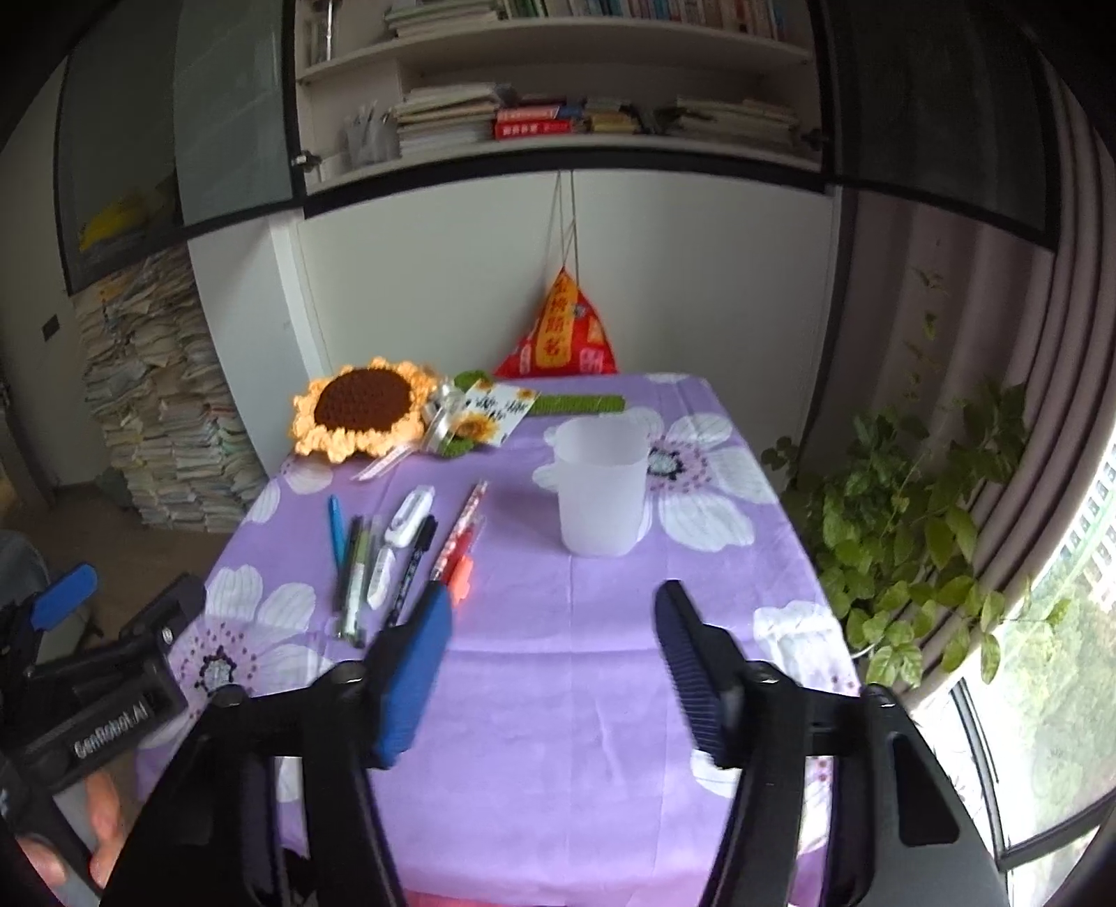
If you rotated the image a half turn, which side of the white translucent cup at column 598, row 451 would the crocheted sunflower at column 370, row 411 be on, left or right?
right

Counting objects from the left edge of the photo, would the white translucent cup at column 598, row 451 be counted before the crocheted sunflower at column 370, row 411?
no

